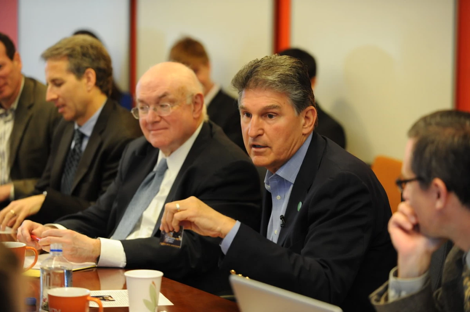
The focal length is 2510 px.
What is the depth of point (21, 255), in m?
6.13
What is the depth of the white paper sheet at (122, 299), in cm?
597.7
